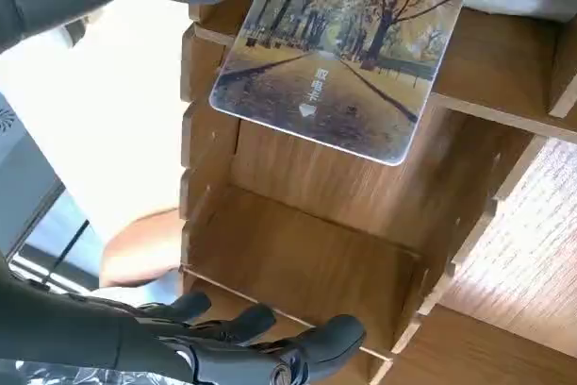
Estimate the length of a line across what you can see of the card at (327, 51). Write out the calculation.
Actual size ≈ 6.1 cm
Edge pixels: (242, 24), (430, 85)
Size in the image = √((430 − 242)² + (85 − 24)²) = 198 px
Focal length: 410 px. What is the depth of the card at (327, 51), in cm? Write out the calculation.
Distance = focal length × actual size / size in the image = 410 × 6.1 / 198 = 12.6 cm
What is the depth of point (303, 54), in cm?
12.6
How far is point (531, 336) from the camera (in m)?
0.20
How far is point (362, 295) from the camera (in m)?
0.19
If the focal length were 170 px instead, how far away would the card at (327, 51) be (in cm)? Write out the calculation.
Distance = focal length × actual size / size in the image = 170 × 6.1 / 198 = 5.2 cm
